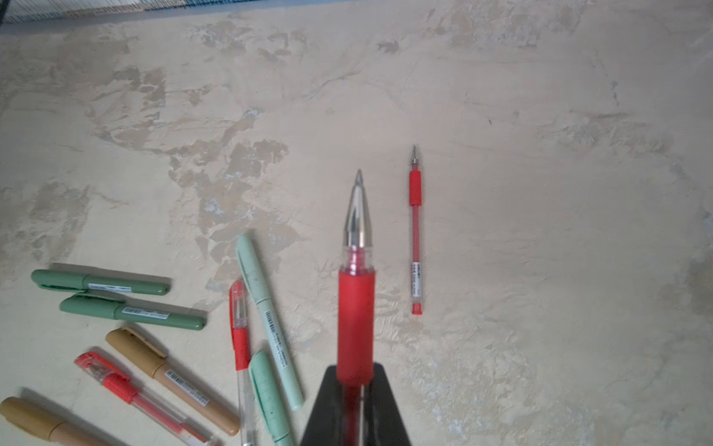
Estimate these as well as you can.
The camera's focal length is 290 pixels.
How far do you reckon pixel (219, 217) is from pixel (550, 259)? I need it in cm. -> 29.0 cm
Compare the depth of pixel (529, 381) and pixel (459, 125); which is closer to the camera? -> Pixel (529, 381)
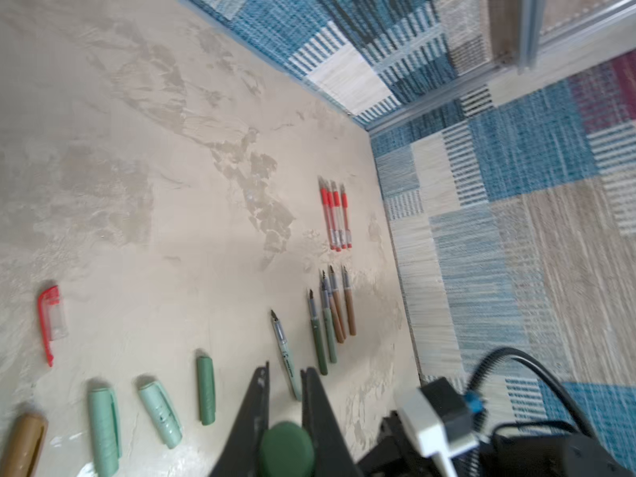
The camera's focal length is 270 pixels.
How far do you reckon pixel (396, 38) is from pixel (431, 235)? I need it in cm. -> 48.2 cm
Compare the depth of pixel (179, 426) and pixel (431, 235); which is closer to the camera? -> Pixel (179, 426)
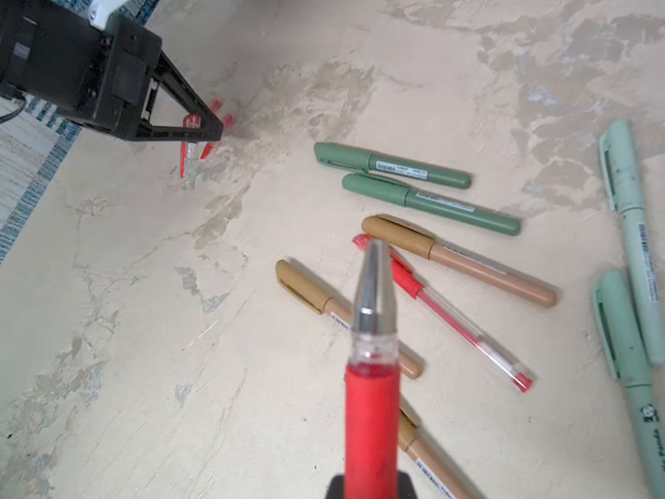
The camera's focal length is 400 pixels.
How far do you reckon pixel (271, 28) is from pixel (238, 372)? I need it in cm. -> 35.4 cm
Compare the depth of pixel (238, 372) and pixel (314, 106); which is closer to the camera? -> Pixel (238, 372)
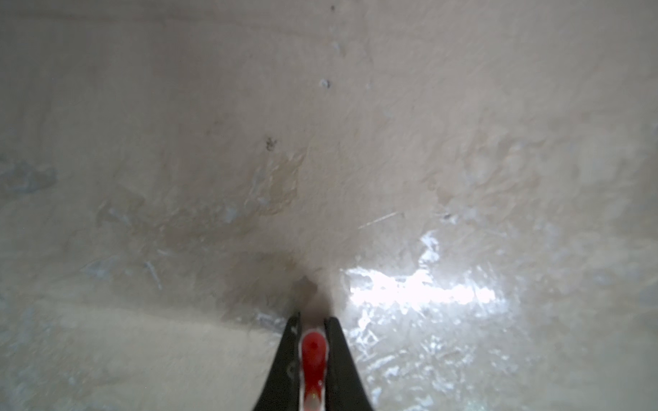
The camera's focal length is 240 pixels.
How far do you reckon pixel (433, 234) is from pixel (412, 326)? I need it in cm. -> 3.8 cm
Compare the depth of pixel (172, 25) and pixel (128, 311); which is closer to the camera? -> Pixel (172, 25)
